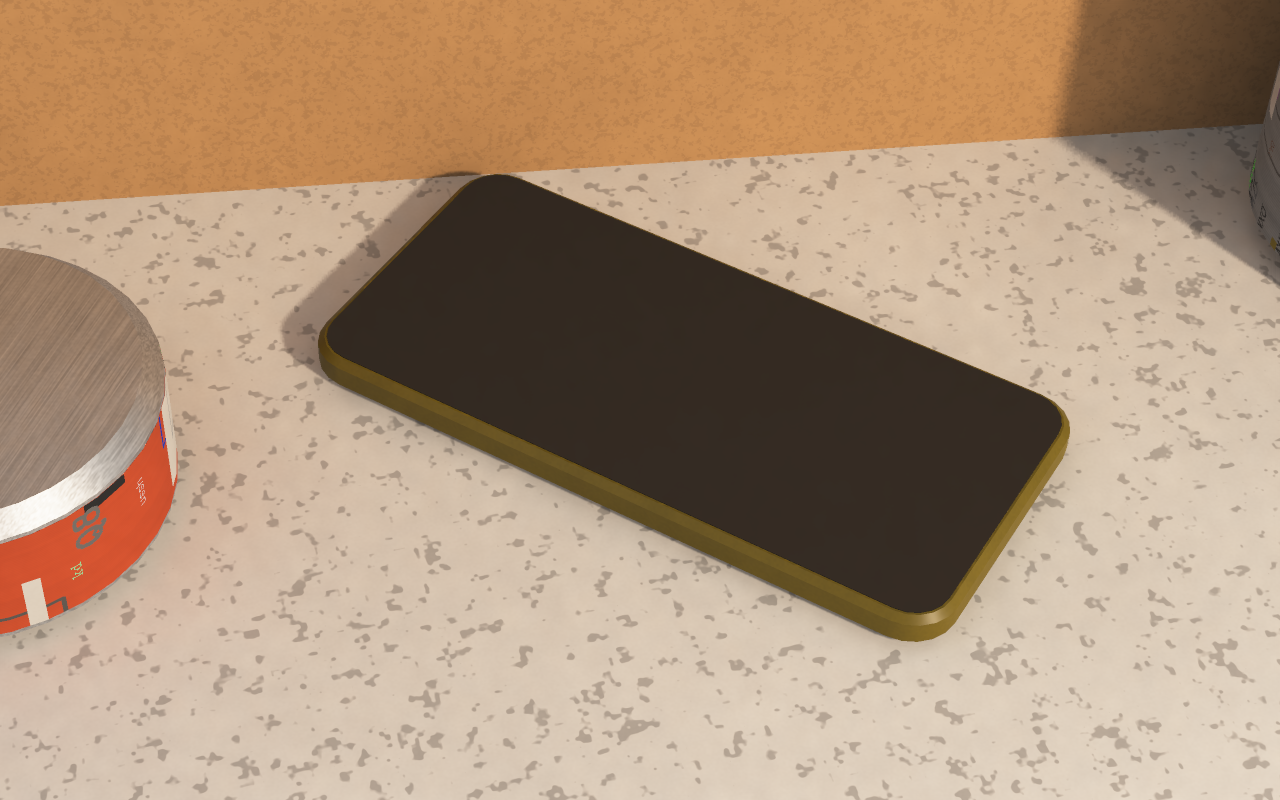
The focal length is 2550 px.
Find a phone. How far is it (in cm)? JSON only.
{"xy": [702, 402], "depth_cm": 54.1}
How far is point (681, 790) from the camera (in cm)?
48.0
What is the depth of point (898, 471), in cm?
52.8
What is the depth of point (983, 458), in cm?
53.2
